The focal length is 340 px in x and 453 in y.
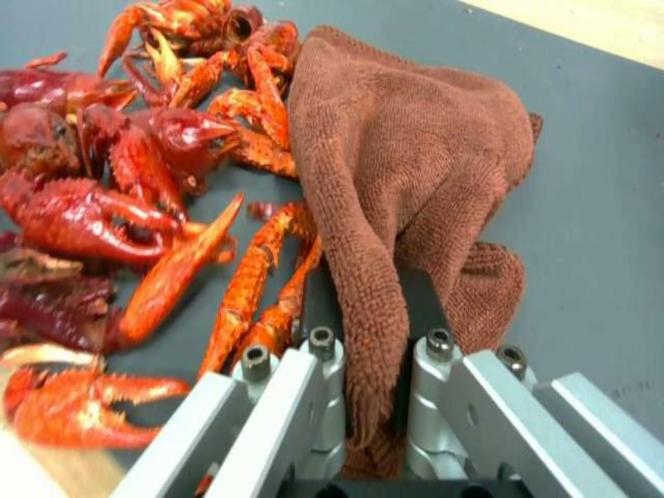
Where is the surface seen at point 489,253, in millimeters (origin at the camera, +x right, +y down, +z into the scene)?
(67, -1, 144)

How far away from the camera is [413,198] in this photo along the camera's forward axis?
135 mm

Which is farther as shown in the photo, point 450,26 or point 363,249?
point 450,26

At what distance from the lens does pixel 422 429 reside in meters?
0.09

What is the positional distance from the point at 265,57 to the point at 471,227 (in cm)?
12.3

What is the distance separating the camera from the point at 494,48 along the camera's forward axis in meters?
0.25

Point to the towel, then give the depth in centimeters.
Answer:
(387, 200), 12.9 centimeters

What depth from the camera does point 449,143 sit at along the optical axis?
0.15m

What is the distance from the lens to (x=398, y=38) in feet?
0.82

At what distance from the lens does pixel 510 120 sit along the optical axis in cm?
16.7

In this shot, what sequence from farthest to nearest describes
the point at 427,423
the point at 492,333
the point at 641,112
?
the point at 641,112, the point at 492,333, the point at 427,423

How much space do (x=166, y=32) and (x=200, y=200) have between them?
86mm

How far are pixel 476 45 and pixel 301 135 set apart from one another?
191 mm

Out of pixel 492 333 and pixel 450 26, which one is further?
pixel 450 26

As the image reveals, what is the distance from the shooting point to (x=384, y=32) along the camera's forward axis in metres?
0.25

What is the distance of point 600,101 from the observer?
224 millimetres

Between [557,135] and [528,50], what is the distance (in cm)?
7.7

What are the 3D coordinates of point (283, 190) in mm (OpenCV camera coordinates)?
(-24, -24, 165)
